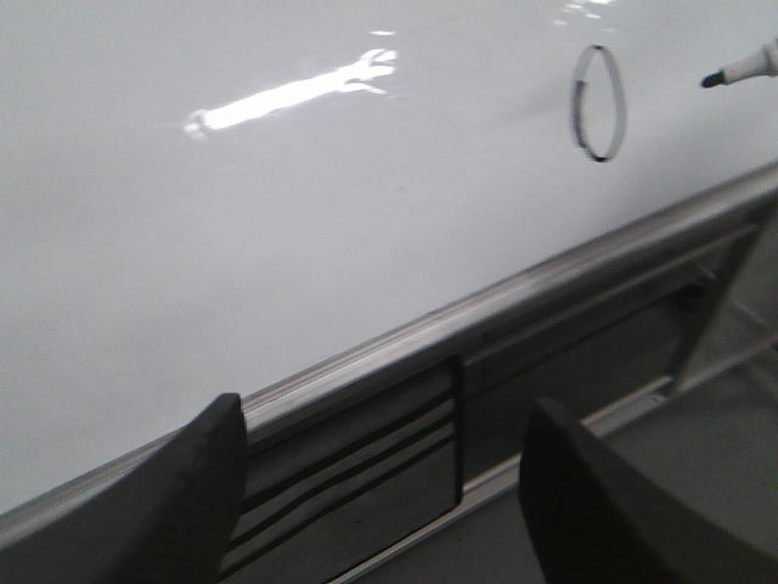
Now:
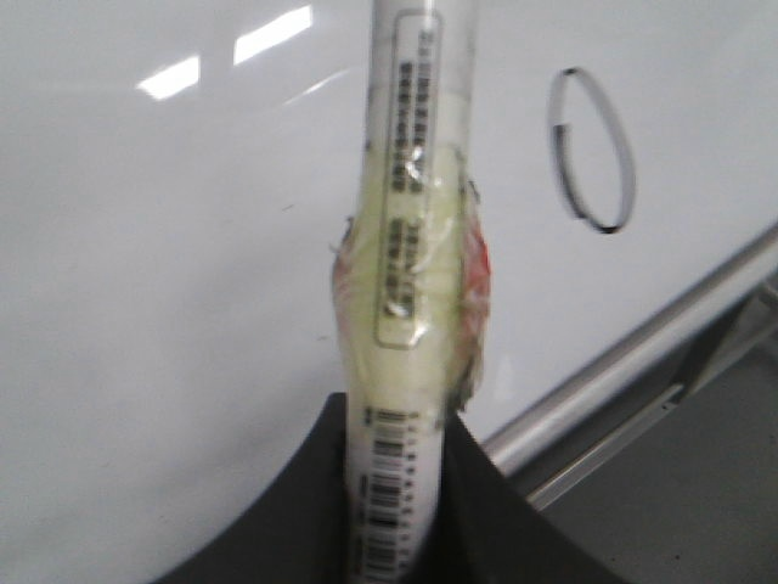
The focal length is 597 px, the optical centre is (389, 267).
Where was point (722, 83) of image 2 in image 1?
[695, 73]
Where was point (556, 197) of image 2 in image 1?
[569, 129]
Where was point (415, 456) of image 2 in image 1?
moved
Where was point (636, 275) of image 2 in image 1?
[622, 197]
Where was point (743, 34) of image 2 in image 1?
[712, 41]
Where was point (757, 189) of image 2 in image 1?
[719, 154]
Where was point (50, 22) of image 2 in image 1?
out of view
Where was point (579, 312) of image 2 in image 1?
[578, 214]
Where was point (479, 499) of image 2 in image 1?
on the gripper
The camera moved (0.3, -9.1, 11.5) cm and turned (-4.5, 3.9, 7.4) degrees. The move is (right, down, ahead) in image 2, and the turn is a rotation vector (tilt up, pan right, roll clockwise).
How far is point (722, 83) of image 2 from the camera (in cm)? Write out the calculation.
In image 1: (695, 73)
Lens distortion: small
With the camera's turn undone = (695, 73) rotated by (4.5, -3.9, -7.4) degrees = (624, -9)
Parallax in x = 624 - 722 = -98 px
Pixels from centre = 624 - 389 = 235 px
Depth = (focal length * move right - pixels from centre * move ahead) / parallax = (597 * 0.3 - 235 * 11.5) / (-98) = (179.1 - 2702.5) / (-98) = -2523.4 / (-98) = 25.7 cm
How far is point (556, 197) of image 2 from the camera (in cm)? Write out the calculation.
In image 1: (569, 129)
Lens distortion: small
With the camera's turn undone = (569, 129) rotated by (4.5, -3.9, -7.4) degrees = (507, 62)
Parallax in y = 62 - 197 = -135 px
Pixels from centre = 62 - 267 = -205 px
Depth = (focal length * move down - pixels from centre * move ahead) / parallax = (597 * (-9.1) - (-205) * 11.5) / (-135) = (-5432.7 - (-2357.5)) / (-135) = -3075.2 / (-135) = 22.8 cm
